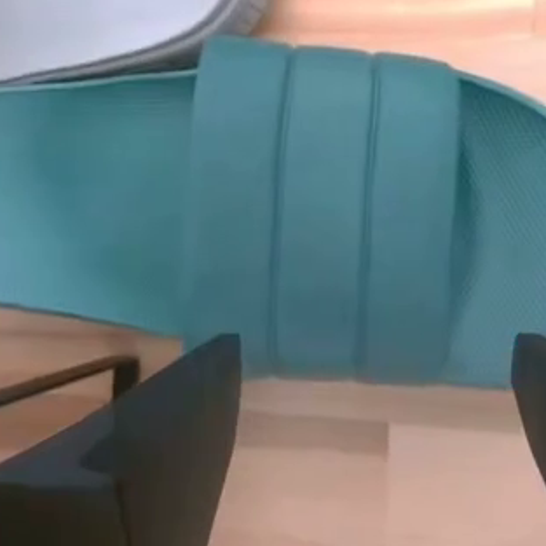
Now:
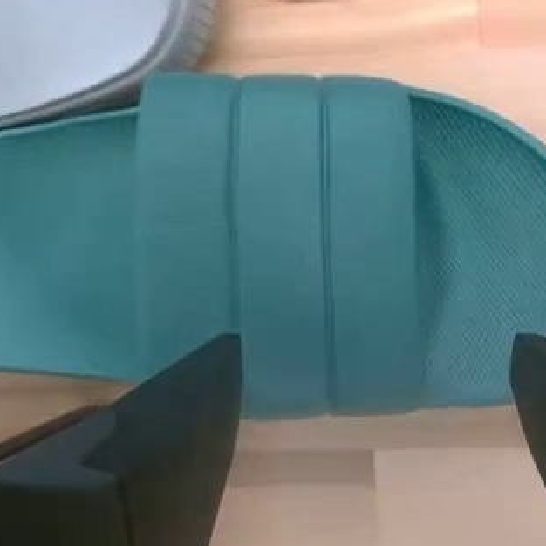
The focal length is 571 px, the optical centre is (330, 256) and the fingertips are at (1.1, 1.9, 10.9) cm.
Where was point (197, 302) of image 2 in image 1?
[237, 266]
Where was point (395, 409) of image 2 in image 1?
[416, 381]
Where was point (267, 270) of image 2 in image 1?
[307, 240]
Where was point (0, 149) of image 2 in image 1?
[59, 99]
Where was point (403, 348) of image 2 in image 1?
[431, 323]
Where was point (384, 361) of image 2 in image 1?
[412, 334]
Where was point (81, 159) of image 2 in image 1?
[134, 116]
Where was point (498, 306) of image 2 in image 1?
[526, 292]
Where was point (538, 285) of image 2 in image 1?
out of view
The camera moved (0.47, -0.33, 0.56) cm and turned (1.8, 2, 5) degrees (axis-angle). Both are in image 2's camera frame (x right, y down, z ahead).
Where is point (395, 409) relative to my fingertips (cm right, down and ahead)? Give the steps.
Match in image 1: (416, 381)
Lens distortion: small
Without the rotation = (416, 381) rotated by (-1.8, -2, -5) degrees = (408, 392)
Parallax in y = 392 - 409 = -17 px
Pixels from centre = 392 - 256 = 136 px
Depth = (focal length × move down - pixels from centre × move ahead) / parallax = (571 × (-0.33) - 136 × 0.56) / (-17) = (-188.43 - 76.16) / (-17) = -264.59 / (-17) = 15.6 cm
Right of the camera = (x - centre x) × depth / focal length = (395 - 330) × 15.6 / 571 = 1.8 cm
Down from the camera = (y - centre y) × depth / focal length = (409 - 256) × 15.6 / 571 = 4.2 cm
From the fingertips = (right, down, depth) - fingertips = (1.8, 4.2, 15.6) - (1.1, 1.9, 10.9) = (0.7, 2.3, 4.7) cm
If I closed now, would that point be between the fingertips? no
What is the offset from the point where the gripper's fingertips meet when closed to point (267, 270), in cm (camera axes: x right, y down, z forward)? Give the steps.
Match in image 1: (307, 240)
Lens distortion: small
Without the rotation = (307, 240) rotated by (-1.8, -2, -5) degrees = (287, 261)
Parallax in x = 287 - 267 = 20 px
Pixels from centre = 287 - 330 = -43 px
Depth = (focal length × move right - pixels from centre × move ahead) / parallax = (571 × 0.47 - (-43) × 0.56) / 20 = (268.37 - (-24.08)) / 20 = 292.45 / 20 = 14.6 cm
Right of the camera = (x - centre x) × depth / focal length = (267 - 330) × 14.6 / 571 = -1.6 cm
Down from the camera = (y - centre y) × depth / focal length = (270 - 256) × 14.6 / 571 = 0.4 cm
From the fingertips = (right, down, depth) - fingertips = (-1.6, 0.4, 14.6) - (1.1, 1.9, 10.9) = (-2.7, -1.5, 3.7) cm
If I closed now, would that point be between the fingertips? no
